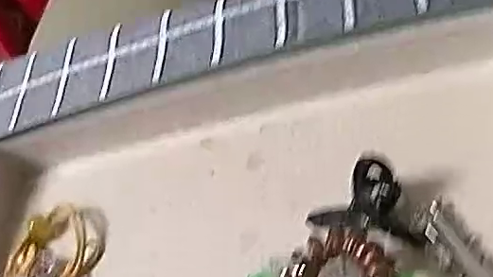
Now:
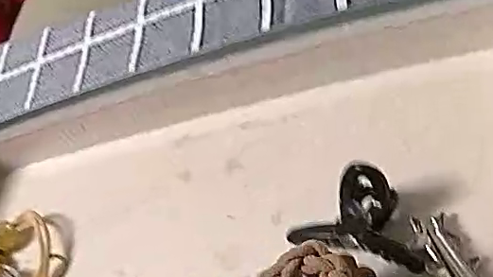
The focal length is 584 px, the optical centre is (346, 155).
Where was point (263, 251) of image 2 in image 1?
[283, 233]
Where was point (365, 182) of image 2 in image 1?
[373, 175]
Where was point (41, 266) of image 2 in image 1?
[76, 253]
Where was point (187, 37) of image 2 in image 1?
[208, 50]
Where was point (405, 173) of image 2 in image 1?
[408, 166]
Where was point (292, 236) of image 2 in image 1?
[310, 220]
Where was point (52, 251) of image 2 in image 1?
[87, 240]
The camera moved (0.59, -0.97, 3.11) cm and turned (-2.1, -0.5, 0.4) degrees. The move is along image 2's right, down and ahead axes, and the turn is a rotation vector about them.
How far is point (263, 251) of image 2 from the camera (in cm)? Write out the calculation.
In image 1: (283, 233)
Lens distortion: small
Corrected for the turn = (283, 233) rotated by (2.1, 0.5, -0.4) degrees = (289, 212)
Disparity in y = 212 - 251 = -39 px
Pixels from centre = 212 - 155 = 57 px
Depth = (focal length * move down - pixels from centre * move ahead) / disparity = (584 * (-0.97) - 57 * 3.11) / (-39) = (-566.48 - 177.27) / (-39) = -743.75 / (-39) = 19.1 cm
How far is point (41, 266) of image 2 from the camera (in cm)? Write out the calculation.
In image 1: (76, 253)
Lens distortion: too large to triangulate
Estimated depth: about 21.5 cm
